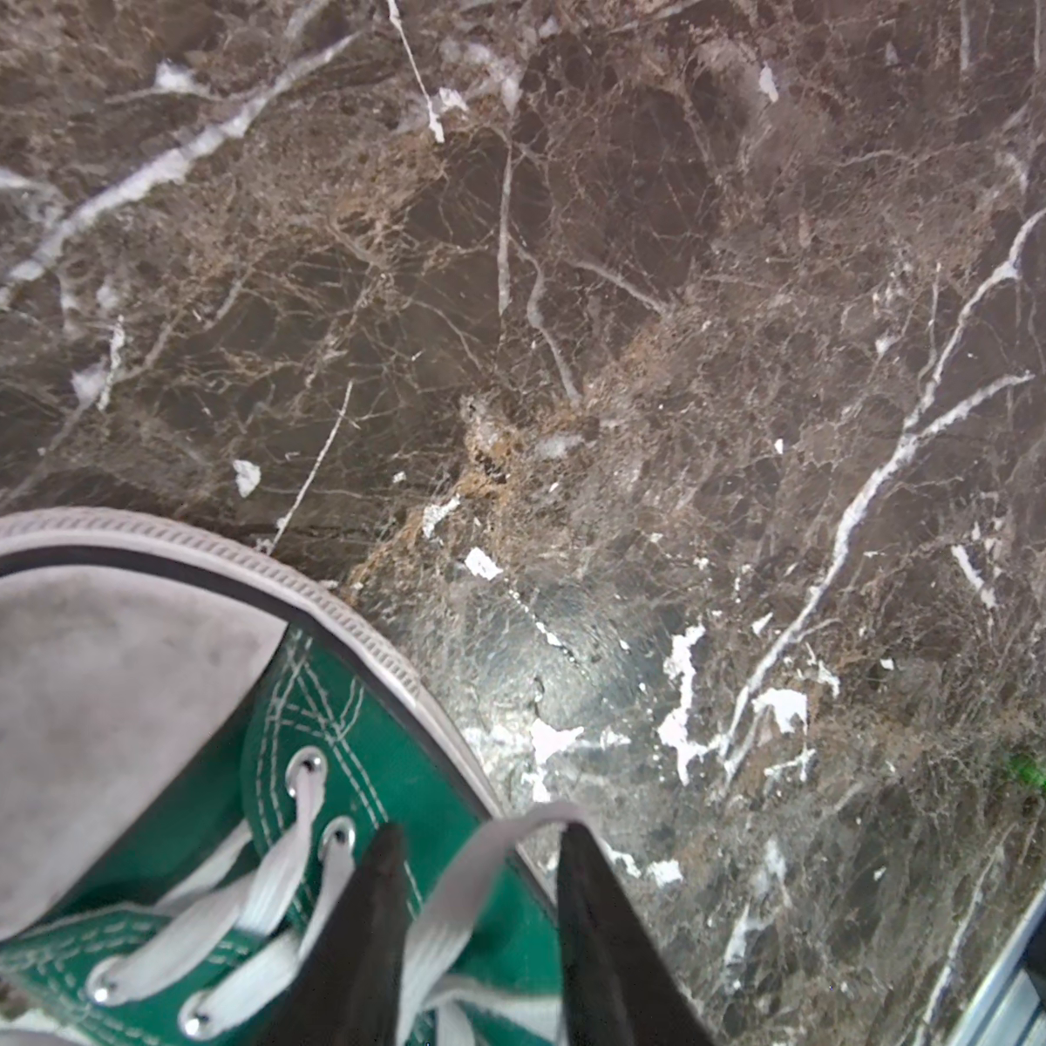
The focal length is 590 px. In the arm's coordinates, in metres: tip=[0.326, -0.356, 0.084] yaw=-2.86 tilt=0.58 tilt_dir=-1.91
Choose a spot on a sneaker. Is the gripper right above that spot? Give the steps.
Sneaker: pixel (389, 752)
Spot straight below the gripper: (402, 757)
Offset right in the picture ≈ -0.004 m
Offset up in the picture ≈ 0.002 m
Picture right, in the arm's axes = (cos(yaw), sin(yaw)) = (cos(-2.86), sin(-2.86)) = (-0.961, -0.278)
Picture up, in the arm's axes = (-sin(yaw), cos(yaw)) = (0.278, -0.961)
Move = offset right × picture right + offset up × picture up = -0.004 × (-0.961, -0.278) + 0.002 × (0.278, -0.961) = (0.004, -0.001) m
Target = tip + move = (0.326, -0.356) + (0.004, -0.001) = (0.330, -0.357) m
Length of the move = √(0.004² + (-0.001)²) = 0.004 m
Lined up (within 0.02 m)? 0.004 < 0.02, so yes
